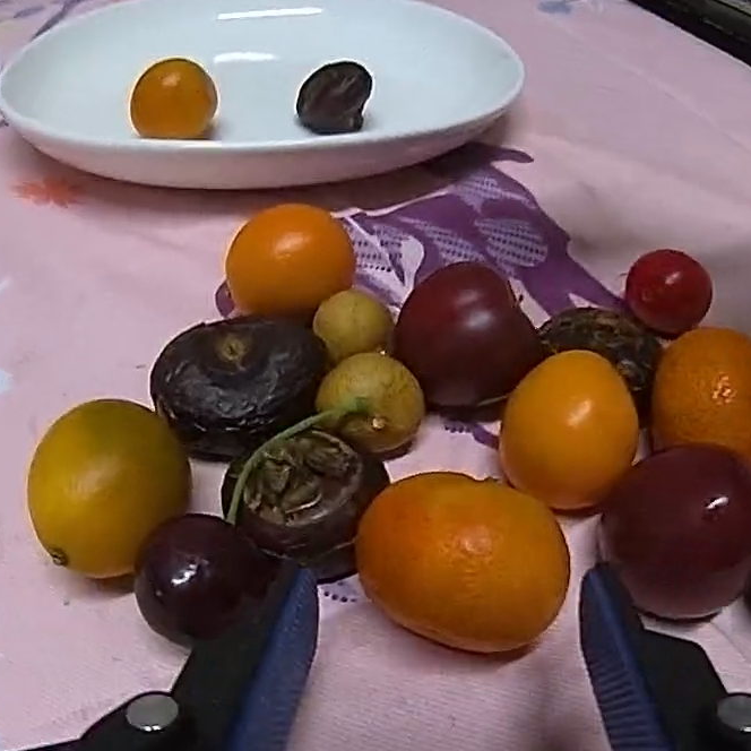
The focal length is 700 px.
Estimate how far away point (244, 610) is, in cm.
12.6
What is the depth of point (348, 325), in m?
0.182
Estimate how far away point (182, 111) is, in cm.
25.8
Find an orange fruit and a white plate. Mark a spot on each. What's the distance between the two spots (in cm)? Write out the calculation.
Orange fruit: at (466, 561), depth: about 12.3 cm
White plate: at (447, 76), depth: about 34.3 cm
Gap across the image: about 20.6 cm
Depth gap = 34.3 - 12.3 = 22.0 cm
Straight-line distance = sqrt(gap across the image^2 + depth gap^2) = sqrt(20.6^2 + 22.0^2) = 30.1 cm
